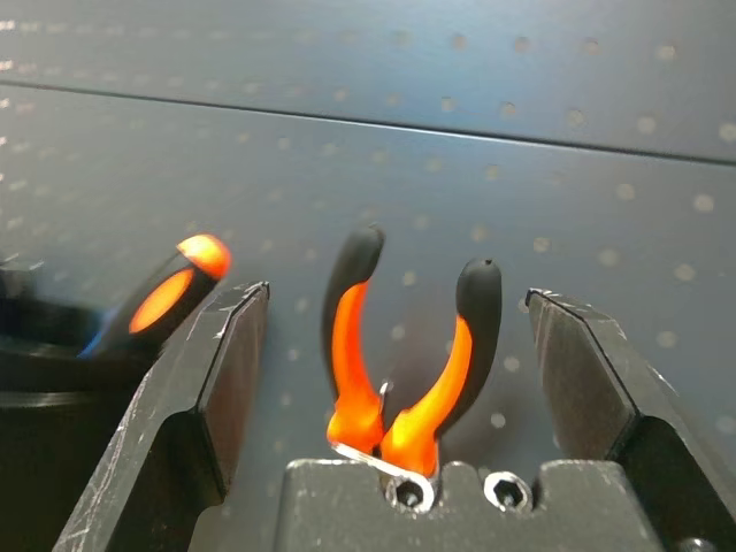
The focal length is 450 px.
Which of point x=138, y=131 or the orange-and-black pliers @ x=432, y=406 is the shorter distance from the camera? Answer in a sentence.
Comparing point x=138, y=131 with the orange-and-black pliers @ x=432, y=406, the nearer to the camera is the orange-and-black pliers @ x=432, y=406.

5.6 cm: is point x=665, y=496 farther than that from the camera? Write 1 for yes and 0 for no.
1

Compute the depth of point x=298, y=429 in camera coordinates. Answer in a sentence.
The distance between the lens and point x=298, y=429 is 22.7 cm.

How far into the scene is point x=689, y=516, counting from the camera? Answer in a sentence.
The camera is separated from point x=689, y=516 by 6.8 cm.

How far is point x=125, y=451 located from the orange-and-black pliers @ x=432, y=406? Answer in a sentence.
Measured point to point, point x=125, y=451 and the orange-and-black pliers @ x=432, y=406 are 11.0 cm apart.

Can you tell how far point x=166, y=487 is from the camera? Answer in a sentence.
Relative to the camera, point x=166, y=487 sits at a depth of 7.9 cm.

